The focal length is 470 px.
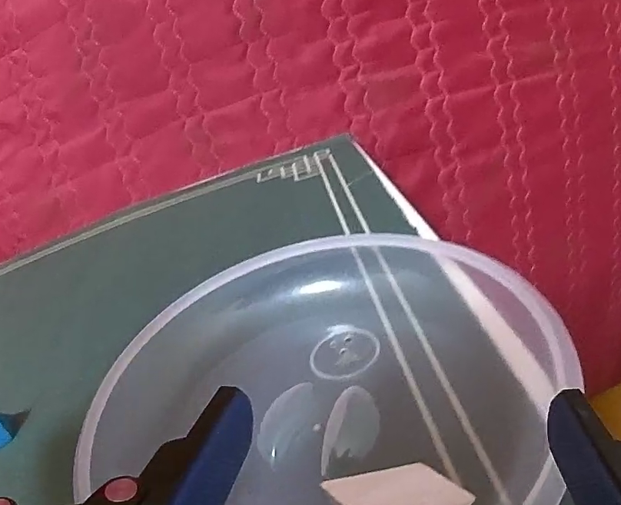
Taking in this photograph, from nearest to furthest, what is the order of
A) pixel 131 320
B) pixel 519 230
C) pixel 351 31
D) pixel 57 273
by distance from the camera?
pixel 131 320
pixel 57 273
pixel 351 31
pixel 519 230

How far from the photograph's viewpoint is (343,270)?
280mm

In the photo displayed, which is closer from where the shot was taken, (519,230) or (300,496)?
(300,496)

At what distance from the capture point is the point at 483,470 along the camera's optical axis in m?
0.16

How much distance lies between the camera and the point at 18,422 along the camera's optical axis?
275 mm

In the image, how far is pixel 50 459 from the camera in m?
0.24

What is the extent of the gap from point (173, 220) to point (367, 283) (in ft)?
0.92

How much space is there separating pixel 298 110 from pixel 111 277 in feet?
0.97

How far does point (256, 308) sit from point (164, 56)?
382 millimetres

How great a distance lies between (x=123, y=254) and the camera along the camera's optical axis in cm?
45.4

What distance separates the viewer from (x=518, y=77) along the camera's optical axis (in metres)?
0.56

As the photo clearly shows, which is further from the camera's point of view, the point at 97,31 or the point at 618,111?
the point at 618,111

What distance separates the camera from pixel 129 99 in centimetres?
53.1

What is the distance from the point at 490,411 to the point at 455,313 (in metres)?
0.07

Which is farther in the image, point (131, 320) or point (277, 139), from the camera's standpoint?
point (277, 139)

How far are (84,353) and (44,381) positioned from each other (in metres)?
0.04

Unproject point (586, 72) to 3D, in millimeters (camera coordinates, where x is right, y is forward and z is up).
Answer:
(384, 559, 265)

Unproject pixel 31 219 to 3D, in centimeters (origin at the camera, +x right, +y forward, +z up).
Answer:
(-38.6, 56.9, 4.7)

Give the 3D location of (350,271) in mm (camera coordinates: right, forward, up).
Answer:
(24, 279, -11)

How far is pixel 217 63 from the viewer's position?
52.7 centimetres

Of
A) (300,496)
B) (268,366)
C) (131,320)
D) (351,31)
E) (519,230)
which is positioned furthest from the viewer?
(519,230)

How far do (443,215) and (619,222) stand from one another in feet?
1.12

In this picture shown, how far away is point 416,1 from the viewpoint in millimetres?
511
